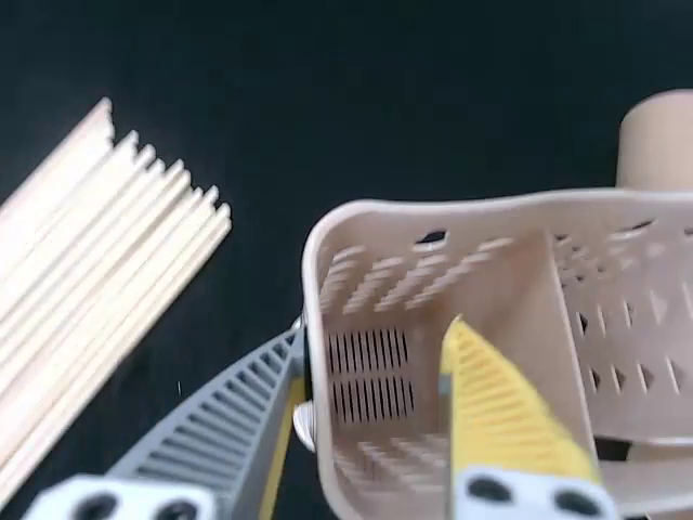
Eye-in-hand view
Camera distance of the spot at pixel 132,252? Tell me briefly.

It's 264 millimeters away.

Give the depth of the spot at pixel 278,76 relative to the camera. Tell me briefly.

Its depth is about 308 millimeters.

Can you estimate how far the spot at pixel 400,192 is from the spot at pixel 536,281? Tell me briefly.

145 millimeters or so.

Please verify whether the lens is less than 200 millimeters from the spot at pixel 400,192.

no

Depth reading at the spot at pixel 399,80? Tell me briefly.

Roughly 318 millimeters from the viewpoint.

